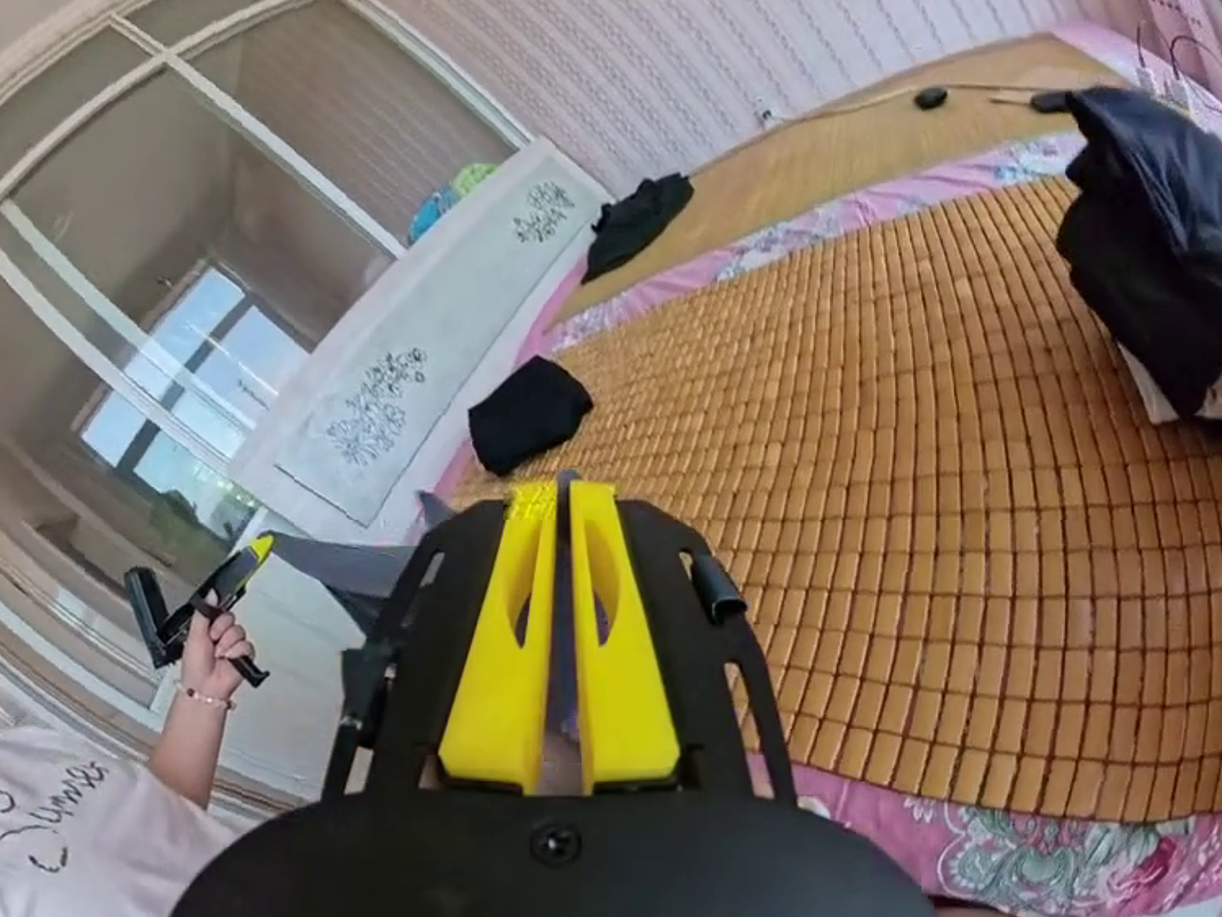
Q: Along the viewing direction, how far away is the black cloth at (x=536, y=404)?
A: about 96.6 cm
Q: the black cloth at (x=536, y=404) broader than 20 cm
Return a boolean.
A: true
